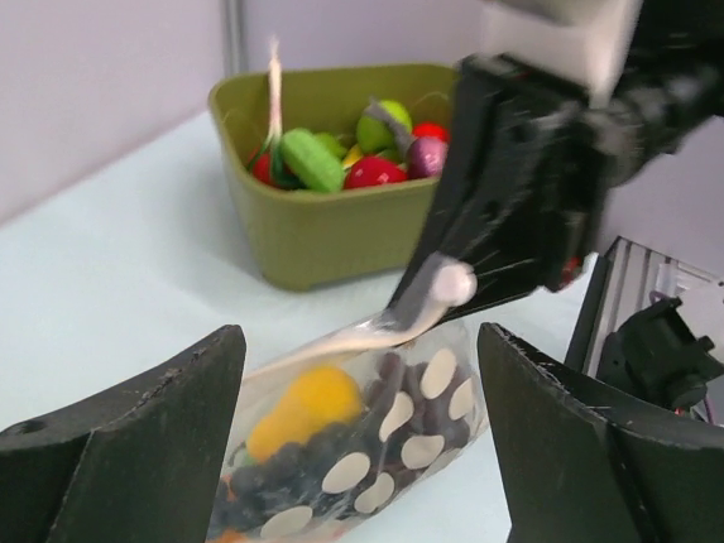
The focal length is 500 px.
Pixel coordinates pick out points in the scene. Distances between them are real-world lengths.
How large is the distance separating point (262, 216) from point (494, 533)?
1.251 ft

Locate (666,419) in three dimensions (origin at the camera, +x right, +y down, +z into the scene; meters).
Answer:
(0.052, 0.025, 0.082)

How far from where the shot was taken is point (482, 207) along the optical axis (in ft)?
0.662

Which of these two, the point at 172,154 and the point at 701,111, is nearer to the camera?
the point at 701,111

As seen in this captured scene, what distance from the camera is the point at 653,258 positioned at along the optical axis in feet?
2.422

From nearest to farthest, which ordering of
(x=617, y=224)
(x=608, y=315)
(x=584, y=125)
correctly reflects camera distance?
1. (x=584, y=125)
2. (x=608, y=315)
3. (x=617, y=224)

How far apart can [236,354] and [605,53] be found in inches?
6.31

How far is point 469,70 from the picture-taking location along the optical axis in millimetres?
198

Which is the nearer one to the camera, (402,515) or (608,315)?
(402,515)

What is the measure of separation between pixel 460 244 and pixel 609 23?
94 mm

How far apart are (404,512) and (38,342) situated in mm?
423

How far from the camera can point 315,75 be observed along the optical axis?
67.4cm

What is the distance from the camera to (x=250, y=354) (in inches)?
21.56

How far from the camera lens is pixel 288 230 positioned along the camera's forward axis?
52.0cm

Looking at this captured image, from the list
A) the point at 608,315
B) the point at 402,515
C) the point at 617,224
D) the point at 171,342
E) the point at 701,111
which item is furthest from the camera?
the point at 617,224

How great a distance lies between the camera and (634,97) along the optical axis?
0.203m

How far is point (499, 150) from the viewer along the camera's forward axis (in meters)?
0.194

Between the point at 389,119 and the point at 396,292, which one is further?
the point at 389,119

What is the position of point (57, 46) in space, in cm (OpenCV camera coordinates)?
(-37.7, -27.9, 60.6)

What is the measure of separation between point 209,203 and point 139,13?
0.926 feet

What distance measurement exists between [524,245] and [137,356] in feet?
1.501

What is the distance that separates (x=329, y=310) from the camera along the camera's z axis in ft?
1.979

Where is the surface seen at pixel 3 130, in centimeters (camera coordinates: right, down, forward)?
(-43.1, -16.9, 58.8)
